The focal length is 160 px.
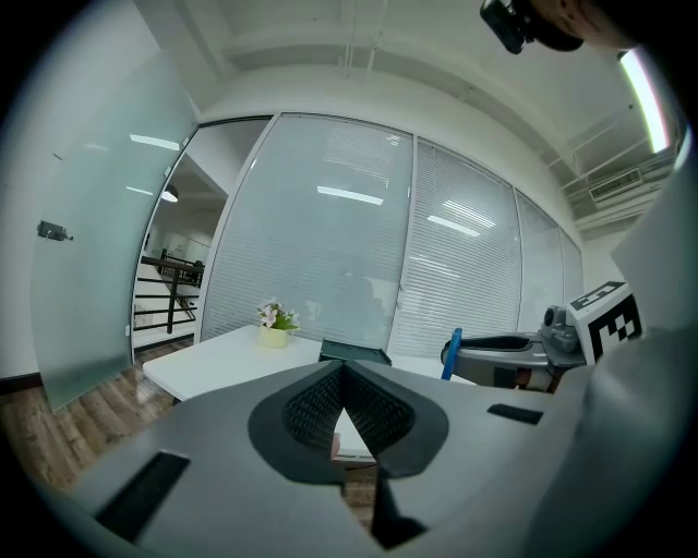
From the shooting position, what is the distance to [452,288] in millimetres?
930

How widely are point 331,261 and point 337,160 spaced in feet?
2.28

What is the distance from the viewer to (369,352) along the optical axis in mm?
614

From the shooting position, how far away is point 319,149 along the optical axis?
952 millimetres

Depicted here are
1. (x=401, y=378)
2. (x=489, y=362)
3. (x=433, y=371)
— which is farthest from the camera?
(x=433, y=371)

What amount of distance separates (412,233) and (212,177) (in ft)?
7.95

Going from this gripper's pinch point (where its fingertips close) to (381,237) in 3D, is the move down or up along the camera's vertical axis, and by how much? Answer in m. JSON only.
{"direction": "up", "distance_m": 0.299}

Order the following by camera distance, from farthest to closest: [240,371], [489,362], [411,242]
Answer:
[411,242]
[240,371]
[489,362]

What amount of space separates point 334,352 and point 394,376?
513 millimetres

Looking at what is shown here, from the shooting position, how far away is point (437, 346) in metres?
0.89

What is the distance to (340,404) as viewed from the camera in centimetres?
9.6

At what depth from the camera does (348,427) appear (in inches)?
11.04

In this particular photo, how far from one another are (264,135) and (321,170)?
60.2 centimetres

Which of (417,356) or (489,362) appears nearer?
(489,362)

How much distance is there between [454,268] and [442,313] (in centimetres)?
29.8

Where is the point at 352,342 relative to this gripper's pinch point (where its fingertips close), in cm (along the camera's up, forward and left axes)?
(-29.3, 75.1, -1.5)

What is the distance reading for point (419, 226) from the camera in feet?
3.13

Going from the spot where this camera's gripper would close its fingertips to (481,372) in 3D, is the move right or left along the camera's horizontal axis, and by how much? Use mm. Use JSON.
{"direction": "right", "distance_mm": 111}

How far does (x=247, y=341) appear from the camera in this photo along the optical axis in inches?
22.86

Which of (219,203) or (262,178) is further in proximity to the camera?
(219,203)

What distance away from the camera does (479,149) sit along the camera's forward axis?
3.656 ft

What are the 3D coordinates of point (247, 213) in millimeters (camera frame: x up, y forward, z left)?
(408, 875, 622)

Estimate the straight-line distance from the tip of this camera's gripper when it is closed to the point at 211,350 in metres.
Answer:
0.57

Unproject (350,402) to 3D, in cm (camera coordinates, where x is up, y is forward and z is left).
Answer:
(-8.1, 9.3, -0.1)

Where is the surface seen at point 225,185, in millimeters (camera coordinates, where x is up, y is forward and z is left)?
(1339, 1833, 1759)

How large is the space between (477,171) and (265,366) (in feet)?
6.44

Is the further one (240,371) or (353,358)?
(353,358)
